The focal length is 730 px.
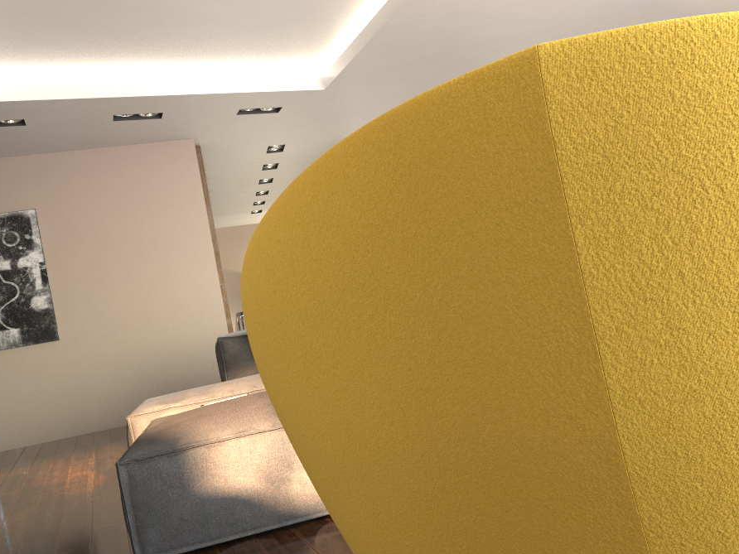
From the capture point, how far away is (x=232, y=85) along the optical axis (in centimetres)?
585

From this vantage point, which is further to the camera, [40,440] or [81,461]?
[40,440]

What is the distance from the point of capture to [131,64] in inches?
215

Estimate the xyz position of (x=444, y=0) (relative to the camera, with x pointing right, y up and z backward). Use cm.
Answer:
(47, 172, -452)

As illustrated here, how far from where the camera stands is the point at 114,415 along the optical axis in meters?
6.85

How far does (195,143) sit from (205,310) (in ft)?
5.32

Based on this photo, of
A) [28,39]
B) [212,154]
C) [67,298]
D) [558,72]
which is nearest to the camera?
[558,72]

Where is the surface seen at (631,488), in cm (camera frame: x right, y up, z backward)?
(29, -24, -78)

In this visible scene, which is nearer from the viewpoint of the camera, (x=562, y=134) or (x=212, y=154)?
(x=562, y=134)

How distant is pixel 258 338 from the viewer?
3.84ft

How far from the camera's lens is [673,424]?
0.74 meters

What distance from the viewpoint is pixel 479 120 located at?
763 mm

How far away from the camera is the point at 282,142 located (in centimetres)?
779

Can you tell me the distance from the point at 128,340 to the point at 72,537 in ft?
12.6

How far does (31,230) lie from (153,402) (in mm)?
3315

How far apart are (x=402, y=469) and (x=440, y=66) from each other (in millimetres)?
5324

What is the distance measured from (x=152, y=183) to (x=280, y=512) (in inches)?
197

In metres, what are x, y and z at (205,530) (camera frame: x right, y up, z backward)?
(-0.55, -0.86, -2.57)

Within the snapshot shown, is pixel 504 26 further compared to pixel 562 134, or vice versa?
pixel 504 26

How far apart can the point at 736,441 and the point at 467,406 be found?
0.30 m

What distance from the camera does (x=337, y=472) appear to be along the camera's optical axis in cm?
111

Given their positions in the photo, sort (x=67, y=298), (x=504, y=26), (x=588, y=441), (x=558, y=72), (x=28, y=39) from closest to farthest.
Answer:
(x=558, y=72), (x=588, y=441), (x=28, y=39), (x=504, y=26), (x=67, y=298)

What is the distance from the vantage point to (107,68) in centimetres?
549
